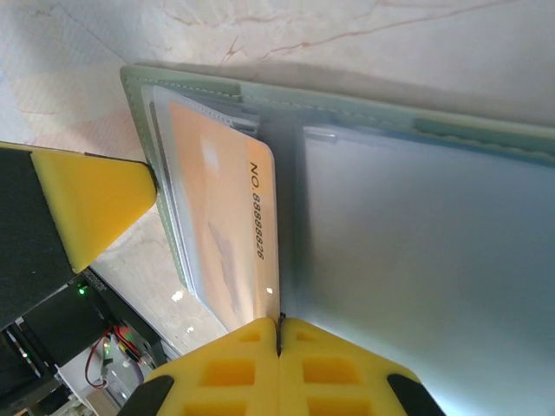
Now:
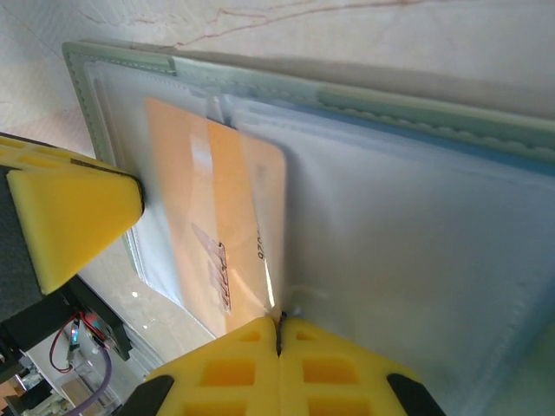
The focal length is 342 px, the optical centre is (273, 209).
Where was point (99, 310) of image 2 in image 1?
[136, 325]
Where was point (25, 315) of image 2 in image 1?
[61, 329]
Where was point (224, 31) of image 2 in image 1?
[379, 27]
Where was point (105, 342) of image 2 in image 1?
[141, 358]
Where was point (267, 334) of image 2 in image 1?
on the gripper
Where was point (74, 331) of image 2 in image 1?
[106, 345]
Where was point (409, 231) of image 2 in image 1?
out of view
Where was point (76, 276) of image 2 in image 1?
[111, 289]
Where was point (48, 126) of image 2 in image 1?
[102, 137]
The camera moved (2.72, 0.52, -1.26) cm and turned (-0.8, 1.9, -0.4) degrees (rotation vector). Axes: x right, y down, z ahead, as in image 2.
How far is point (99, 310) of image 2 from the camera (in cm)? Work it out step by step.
In image 1: (136, 325)
Lens distortion: small
Without the rotation = (136, 325) rotated by (0.8, -1.9, 0.4) degrees = (123, 320)
Shift in x = 123 − 99 = 24 px
Pixels from centre = 123 − 273 = -150 px
Depth = (focal length × move right − pixels from centre × move ahead) / shift = (342 × 2.72 − (-150) × (-1.26)) / 24 = (930.24 − 189) / 24 = 741.24 / 24 = 30.9 cm
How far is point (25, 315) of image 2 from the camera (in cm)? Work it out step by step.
In image 1: (61, 329)
Lens distortion: small
Without the rotation = (61, 329) rotated by (0.8, -1.9, 0.4) degrees = (45, 325)
Shift in x = 45 − 25 = 20 px
Pixels from centre = 45 − 273 = -228 px
Depth = (focal length × move right − pixels from centre × move ahead) / shift = (342 × 2.72 − (-228) × (-1.26)) / 20 = (930.24 − 287.28) / 20 = 642.96 / 20 = 32.1 cm
